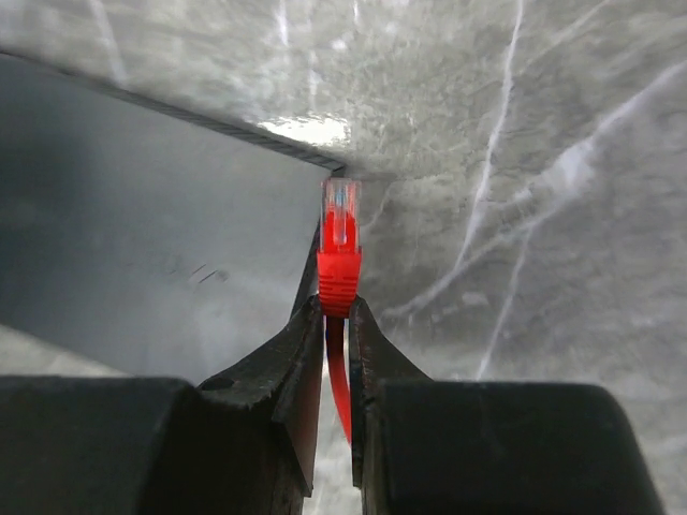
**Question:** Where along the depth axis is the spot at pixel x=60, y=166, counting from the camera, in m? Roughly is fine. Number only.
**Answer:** 0.14

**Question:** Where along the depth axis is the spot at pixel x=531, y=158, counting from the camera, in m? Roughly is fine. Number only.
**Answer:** 0.14

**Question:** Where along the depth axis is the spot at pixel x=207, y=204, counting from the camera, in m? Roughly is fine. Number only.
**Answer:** 0.14

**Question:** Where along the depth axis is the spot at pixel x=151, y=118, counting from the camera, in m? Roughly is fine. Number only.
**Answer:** 0.13

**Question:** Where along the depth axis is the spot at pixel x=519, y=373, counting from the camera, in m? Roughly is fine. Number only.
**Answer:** 0.16

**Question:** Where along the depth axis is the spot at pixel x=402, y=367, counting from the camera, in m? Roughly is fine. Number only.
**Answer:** 0.09

